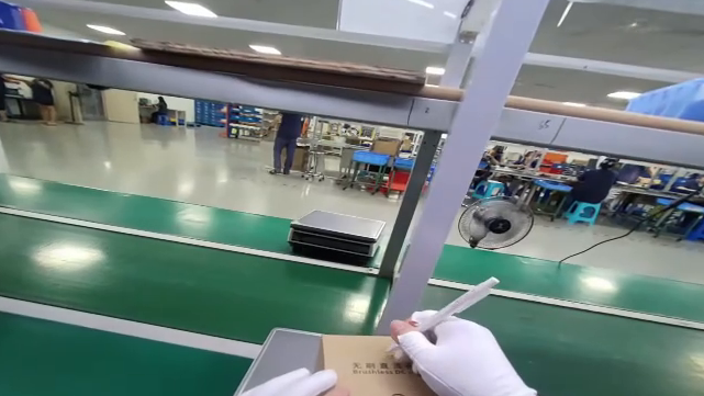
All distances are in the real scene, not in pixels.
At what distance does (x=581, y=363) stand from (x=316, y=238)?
0.77 m

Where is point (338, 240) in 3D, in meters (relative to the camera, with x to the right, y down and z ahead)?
(-0.038, 0.169, 0.996)

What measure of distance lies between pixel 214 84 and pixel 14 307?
635 millimetres

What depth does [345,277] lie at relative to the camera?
38.90 inches

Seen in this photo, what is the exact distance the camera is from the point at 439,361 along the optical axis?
0.808 ft

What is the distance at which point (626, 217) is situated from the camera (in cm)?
727.6

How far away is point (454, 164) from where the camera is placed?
1.329 feet

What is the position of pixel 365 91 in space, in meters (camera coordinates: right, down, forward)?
(0.016, -0.156, 0.424)

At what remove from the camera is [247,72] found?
0.44m

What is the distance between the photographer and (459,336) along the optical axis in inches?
10.38

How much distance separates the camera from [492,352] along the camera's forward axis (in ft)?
0.84

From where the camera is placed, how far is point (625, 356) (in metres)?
0.71

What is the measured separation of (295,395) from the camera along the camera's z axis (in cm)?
23.2

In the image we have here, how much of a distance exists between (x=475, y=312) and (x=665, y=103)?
631 millimetres

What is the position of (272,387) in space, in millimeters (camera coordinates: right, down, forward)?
(-64, 204, 249)
